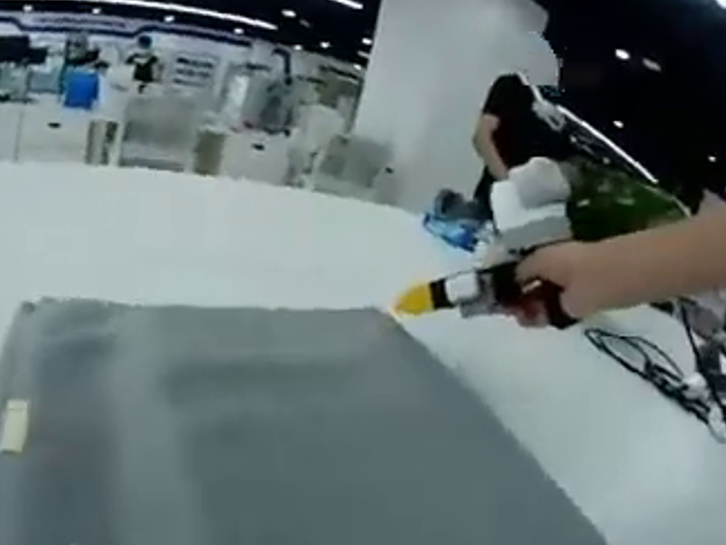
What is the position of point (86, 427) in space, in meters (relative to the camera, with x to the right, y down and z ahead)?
(-0.155, 0.087, 0.226)

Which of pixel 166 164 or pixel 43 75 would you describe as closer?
pixel 166 164

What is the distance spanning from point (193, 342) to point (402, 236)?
70.2 cm

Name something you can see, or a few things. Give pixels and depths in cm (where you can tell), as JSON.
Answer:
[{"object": "black cable", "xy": [684, 398]}, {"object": "small white label", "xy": [14, 425], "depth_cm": 20.3}]

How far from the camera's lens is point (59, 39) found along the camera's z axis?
4.76 m

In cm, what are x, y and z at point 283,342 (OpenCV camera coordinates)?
(-6.9, 6.0, 40.5)

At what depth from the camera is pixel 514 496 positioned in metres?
0.30

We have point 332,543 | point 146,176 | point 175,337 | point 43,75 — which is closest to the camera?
point 332,543

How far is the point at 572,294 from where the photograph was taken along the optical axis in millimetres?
361

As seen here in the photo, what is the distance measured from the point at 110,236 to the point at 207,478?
414 mm

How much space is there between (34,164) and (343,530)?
0.98m

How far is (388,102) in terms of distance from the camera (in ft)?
12.44

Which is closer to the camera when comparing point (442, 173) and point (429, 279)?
point (429, 279)

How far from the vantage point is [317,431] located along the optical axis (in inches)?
11.80

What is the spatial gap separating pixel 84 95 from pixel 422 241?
2.97 meters

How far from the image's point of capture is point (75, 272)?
0.41 m

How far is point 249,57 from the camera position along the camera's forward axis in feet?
19.30

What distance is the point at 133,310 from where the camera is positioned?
14.68 inches
